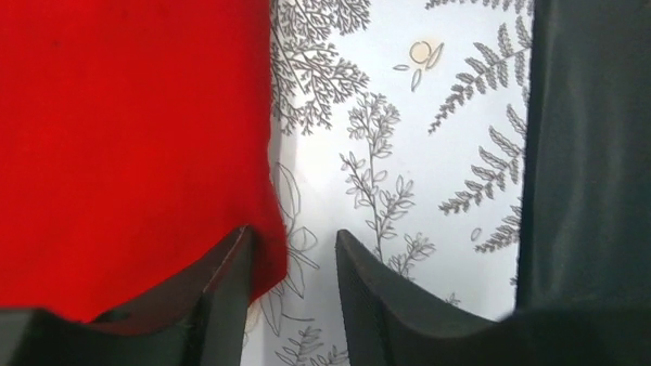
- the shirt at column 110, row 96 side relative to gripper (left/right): left
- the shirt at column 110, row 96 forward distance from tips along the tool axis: 3 centimetres
